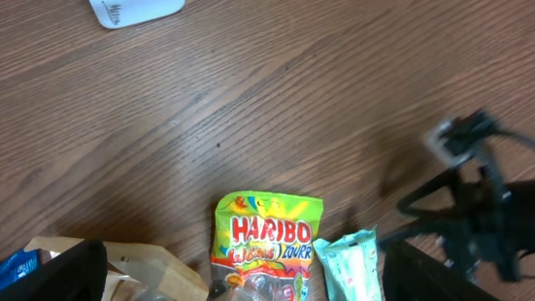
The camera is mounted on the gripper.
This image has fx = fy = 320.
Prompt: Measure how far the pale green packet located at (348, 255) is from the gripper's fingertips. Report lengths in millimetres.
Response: about 282 millimeters

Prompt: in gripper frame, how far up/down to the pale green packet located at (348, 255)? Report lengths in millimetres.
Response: down by 184 millimeters

